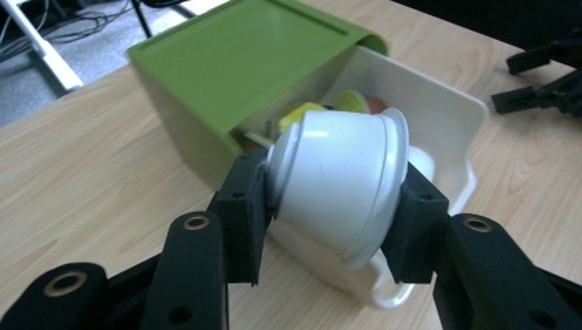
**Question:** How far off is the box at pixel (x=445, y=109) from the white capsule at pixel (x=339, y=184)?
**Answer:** 17.4 cm

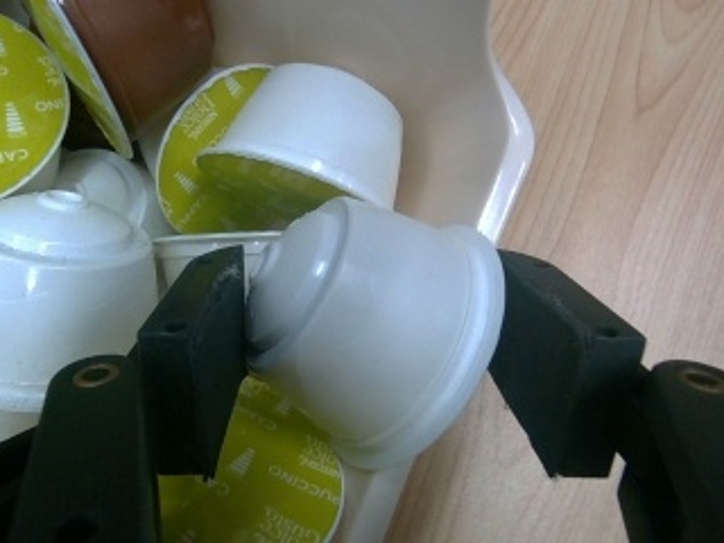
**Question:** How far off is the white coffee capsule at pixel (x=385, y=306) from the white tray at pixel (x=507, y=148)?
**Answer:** 5.1 cm

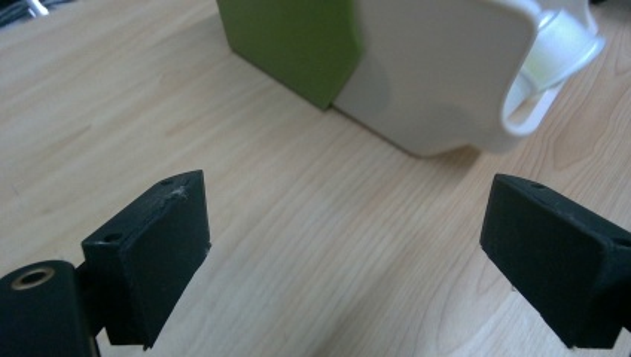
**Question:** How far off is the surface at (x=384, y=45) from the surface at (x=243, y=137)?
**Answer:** 11.8 cm

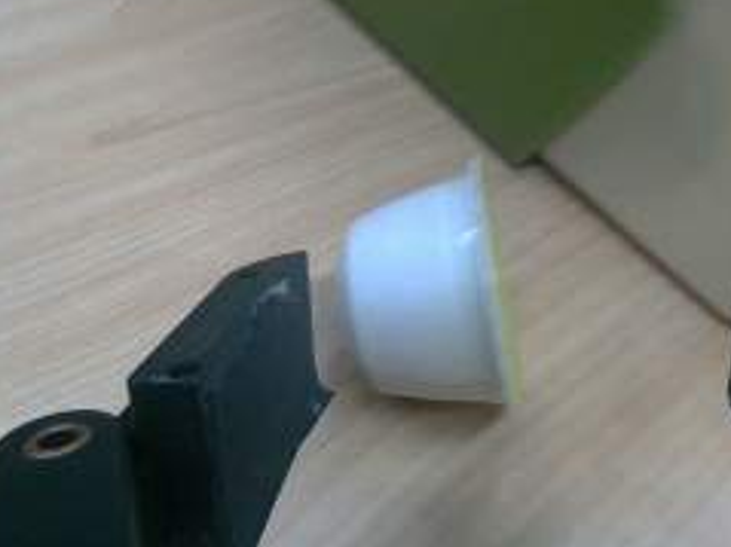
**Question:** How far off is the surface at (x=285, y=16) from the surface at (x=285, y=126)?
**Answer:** 5.9 cm

